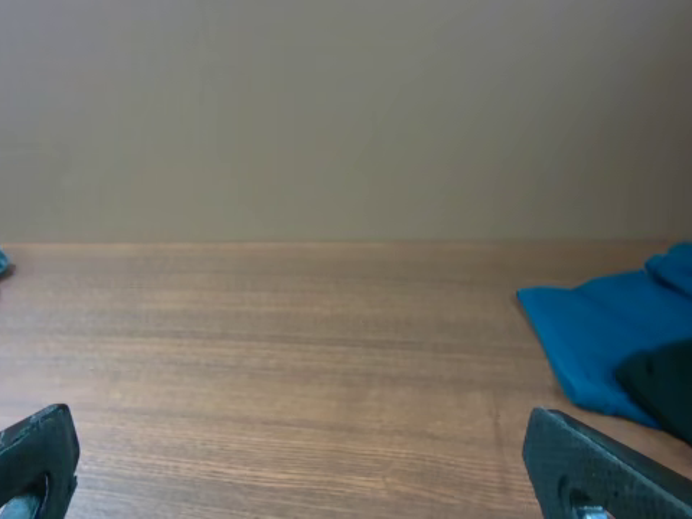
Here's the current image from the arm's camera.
Next: the point at column 232, row 365 or the point at column 686, row 39, which is closer to the camera? Reply in plain English.
It's the point at column 232, row 365.
How far are the point at column 142, row 378 and the point at column 679, row 173 from each other? Measure in cm. Roughly is fine. Reply in plain English.
Somewhere around 62 cm.
How far away from the viewer does the point at column 224, row 309 sit? Measure in cm. Roughly is fine. Reply in plain English.
Approximately 49 cm.
The point at column 679, row 173 vs the point at column 142, row 378: is the first one nearer the camera?
no
distance the point at column 686, row 39 and the plain wall at column 316, row 116
Measure in cm. Roughly is fine. Reply in plain English.
Roughly 39 cm in a straight line.
Determine whether the plain wall at column 316, row 116 is positioned at a distance of less than 100 cm from the camera.
yes
From where this photo was taken, how far away is the point at column 10, row 329? Measure in cm. Roughly is fine. Reply in plain English.
Maybe 47 cm.
Give me the depth of the point at column 140, row 64. Measure in cm. Roughly is fine. Reply in plain English.
The camera is 54 cm from the point at column 140, row 64.
